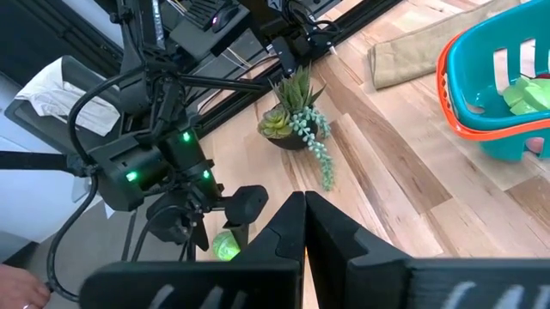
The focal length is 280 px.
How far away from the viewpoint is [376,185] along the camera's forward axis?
0.394 meters

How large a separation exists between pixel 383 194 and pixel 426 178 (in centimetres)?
5.8

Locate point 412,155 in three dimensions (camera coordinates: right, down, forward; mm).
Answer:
(184, 1, 390)

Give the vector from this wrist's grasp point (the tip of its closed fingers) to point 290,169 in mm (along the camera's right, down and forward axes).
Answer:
(6, 7, 395)

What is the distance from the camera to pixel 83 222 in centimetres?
301.3

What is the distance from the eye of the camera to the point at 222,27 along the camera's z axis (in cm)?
100.9

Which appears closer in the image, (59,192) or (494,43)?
(494,43)

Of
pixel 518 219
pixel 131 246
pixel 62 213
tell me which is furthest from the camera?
pixel 62 213

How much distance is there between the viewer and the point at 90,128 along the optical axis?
1.654 meters

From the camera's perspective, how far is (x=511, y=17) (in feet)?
1.020

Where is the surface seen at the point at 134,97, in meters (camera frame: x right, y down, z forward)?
(-0.155, -0.061, 0.293)

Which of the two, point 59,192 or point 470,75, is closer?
point 470,75

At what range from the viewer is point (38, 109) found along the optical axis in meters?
1.507

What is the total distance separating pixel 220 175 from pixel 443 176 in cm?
42.4

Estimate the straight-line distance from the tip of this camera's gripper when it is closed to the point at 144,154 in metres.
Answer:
0.219

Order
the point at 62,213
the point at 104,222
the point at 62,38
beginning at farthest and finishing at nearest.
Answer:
the point at 62,213 > the point at 104,222 > the point at 62,38

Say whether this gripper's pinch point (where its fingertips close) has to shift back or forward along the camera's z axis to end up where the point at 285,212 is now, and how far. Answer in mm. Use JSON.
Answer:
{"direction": "back", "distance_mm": 25}

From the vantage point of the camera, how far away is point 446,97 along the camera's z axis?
31.7 cm

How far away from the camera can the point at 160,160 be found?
0.282 m

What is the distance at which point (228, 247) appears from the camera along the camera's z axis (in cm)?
39.5

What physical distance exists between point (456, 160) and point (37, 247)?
175.65 inches

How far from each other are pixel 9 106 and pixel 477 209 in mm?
2059

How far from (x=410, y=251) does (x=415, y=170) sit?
111mm

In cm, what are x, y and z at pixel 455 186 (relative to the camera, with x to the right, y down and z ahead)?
(21.1, 3.8, 33.5)

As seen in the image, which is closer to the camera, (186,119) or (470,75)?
(186,119)

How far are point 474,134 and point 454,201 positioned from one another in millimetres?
95

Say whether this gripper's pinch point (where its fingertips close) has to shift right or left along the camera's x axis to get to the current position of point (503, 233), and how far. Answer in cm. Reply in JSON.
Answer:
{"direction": "right", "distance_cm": 21.6}
